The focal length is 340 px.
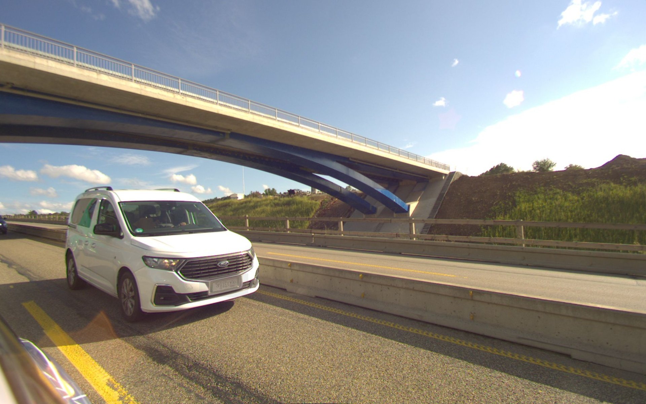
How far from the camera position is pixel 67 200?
6.73m

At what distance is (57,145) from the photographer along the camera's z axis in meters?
22.4

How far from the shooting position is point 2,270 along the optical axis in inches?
325

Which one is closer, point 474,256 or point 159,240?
point 159,240

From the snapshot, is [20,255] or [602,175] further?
[602,175]

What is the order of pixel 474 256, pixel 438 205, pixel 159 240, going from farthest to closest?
pixel 438 205, pixel 474 256, pixel 159 240

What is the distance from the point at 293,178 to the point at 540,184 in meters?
30.4

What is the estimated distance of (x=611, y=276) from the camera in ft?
25.1

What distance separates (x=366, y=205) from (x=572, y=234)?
2338 cm

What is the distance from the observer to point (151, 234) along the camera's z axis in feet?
17.4

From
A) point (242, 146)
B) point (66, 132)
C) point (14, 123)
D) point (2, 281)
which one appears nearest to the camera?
point (2, 281)

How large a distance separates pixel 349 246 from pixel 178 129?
46.7 ft

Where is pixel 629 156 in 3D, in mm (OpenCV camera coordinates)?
(36860, -5144, 39776)

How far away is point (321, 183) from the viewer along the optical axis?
40151 millimetres

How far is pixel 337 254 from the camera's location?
11.8 metres

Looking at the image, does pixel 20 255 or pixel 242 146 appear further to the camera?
pixel 242 146

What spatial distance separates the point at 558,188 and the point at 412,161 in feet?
55.3

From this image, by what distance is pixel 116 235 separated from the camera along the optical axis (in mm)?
5164

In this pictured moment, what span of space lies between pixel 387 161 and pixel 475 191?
14763 mm

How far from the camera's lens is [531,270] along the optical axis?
28.0 ft

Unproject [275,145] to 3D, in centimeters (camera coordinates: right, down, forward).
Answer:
(-354, -445, 2778)

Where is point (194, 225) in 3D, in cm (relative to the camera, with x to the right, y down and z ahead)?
(-233, 46, 635)

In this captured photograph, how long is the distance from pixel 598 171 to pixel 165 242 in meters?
49.0
